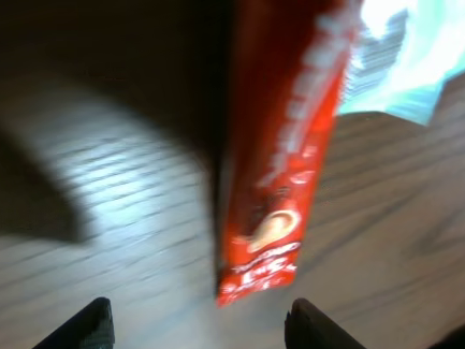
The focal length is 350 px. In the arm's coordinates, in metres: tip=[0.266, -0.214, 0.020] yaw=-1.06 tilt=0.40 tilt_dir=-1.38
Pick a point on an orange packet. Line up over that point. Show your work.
Orange packet: pixel (293, 32)
Where the gripper would land: (159, 243)
Gap right in the picture ≈ 0.026 m
Gap up in the picture ≈ 0.069 m
Picture right, in the arm's axes = (cos(yaw), sin(yaw)) = (cos(-1.06), sin(-1.06)) = (0.489, -0.872)
Picture up, in the arm's axes = (-sin(yaw), cos(yaw)) = (0.872, 0.489)
Move = gap right × picture right + gap up × picture up = 0.026 × (0.489, -0.872) + 0.069 × (0.872, 0.489) = (0.073, 0.011) m
Goal = tip + move = (0.266, -0.214) + (0.073, 0.011) = (0.339, -0.203) m
Distance to move = √(0.073² + 0.011²) = 0.074 m
Already lined up (within 0.02 m)? 0.074 ≥ 0.02, so no
